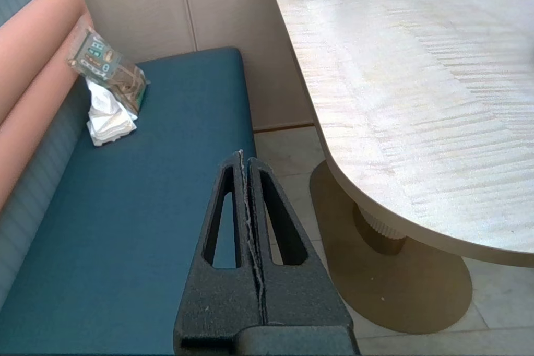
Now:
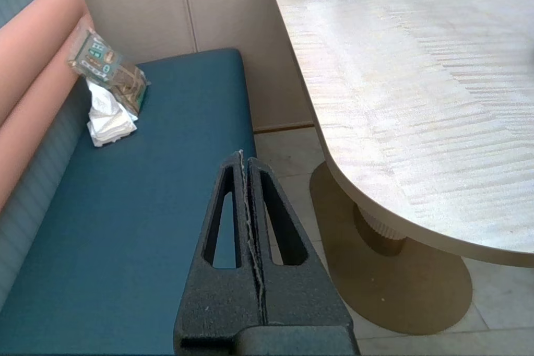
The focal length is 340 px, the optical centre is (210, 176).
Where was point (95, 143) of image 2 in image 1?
[95, 143]
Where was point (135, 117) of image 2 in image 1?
[135, 116]
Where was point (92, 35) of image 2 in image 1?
[92, 34]
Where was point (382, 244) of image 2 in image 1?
[382, 243]
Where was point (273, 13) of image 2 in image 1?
[273, 12]
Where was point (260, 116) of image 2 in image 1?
[260, 115]
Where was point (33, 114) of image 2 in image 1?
[32, 113]
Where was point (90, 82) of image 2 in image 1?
[90, 81]
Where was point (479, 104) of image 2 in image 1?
[480, 103]
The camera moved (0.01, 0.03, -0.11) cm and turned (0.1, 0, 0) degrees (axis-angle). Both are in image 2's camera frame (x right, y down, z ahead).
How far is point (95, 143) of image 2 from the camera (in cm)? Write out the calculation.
Match in image 1: (95, 143)
Lens distortion: small
Without the rotation = (95, 143) rotated by (-0.1, 0, 0) degrees = (95, 144)
Shift in y = 144 − 143 = 1 px, too small to triangulate
Estimated depth ≈ 102.9 cm
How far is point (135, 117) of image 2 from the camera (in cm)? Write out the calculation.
Match in image 1: (135, 116)
Lens distortion: small
Without the rotation = (135, 116) rotated by (-0.1, 0, 0) degrees = (135, 117)
Shift in x = 135 − 135 = 0 px, too small to triangulate
Estimated depth ≈ 109.9 cm
